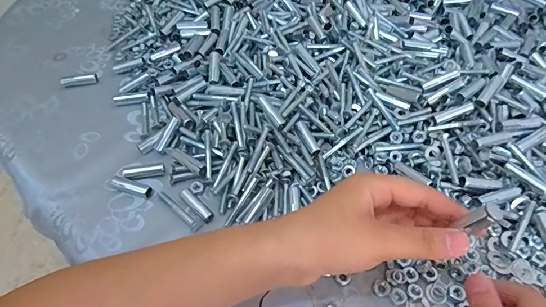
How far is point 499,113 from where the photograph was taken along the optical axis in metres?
0.361

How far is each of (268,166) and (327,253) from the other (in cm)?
15.7

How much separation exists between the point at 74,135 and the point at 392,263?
0.348 metres

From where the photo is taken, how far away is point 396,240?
0.693 ft

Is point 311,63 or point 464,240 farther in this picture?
point 311,63

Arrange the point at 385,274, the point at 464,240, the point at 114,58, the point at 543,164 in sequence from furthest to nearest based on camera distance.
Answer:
1. the point at 114,58
2. the point at 543,164
3. the point at 385,274
4. the point at 464,240

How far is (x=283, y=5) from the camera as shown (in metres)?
0.499

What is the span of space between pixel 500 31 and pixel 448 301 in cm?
36.1

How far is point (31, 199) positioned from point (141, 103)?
0.485ft

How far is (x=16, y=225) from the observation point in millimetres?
1111

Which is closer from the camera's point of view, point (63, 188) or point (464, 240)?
point (464, 240)

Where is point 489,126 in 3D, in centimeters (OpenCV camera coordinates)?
(22.3, -2.8, 36.2)

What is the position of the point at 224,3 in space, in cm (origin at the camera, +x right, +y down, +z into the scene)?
(-6.7, -20.5, 48.2)

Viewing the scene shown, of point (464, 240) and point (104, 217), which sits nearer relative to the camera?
point (464, 240)

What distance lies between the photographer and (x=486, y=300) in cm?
22.5

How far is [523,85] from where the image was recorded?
14.75 inches

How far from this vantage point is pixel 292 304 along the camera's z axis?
28.8 centimetres

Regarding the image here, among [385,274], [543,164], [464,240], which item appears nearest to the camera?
[464,240]

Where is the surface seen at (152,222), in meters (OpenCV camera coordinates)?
(-0.112, 0.065, 0.327)

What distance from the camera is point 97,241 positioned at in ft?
1.026

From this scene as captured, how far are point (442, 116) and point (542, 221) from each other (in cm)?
12.8

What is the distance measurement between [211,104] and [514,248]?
32.4 cm

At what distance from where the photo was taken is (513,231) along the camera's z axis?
1.044 ft
